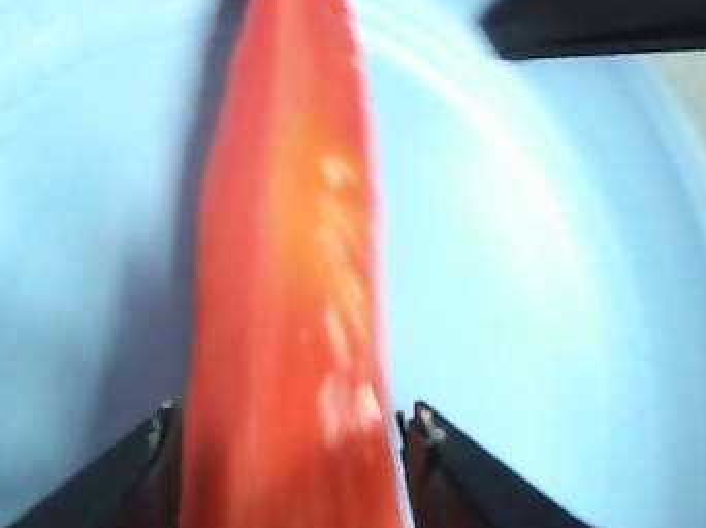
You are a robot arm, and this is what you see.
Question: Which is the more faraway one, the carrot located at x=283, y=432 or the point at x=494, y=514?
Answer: The carrot located at x=283, y=432

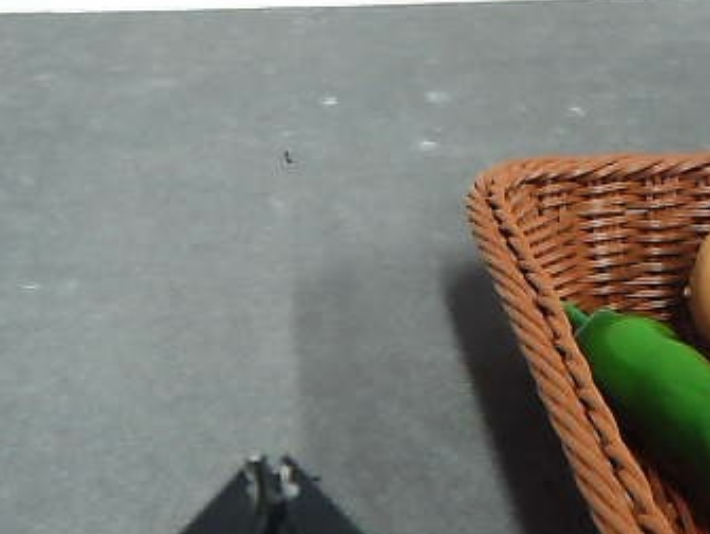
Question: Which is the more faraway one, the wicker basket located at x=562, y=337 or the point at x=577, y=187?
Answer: The point at x=577, y=187

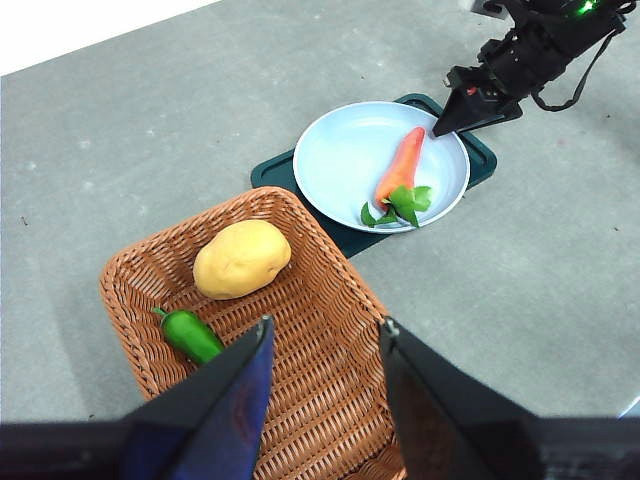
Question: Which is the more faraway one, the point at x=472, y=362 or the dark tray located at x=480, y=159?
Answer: The dark tray located at x=480, y=159

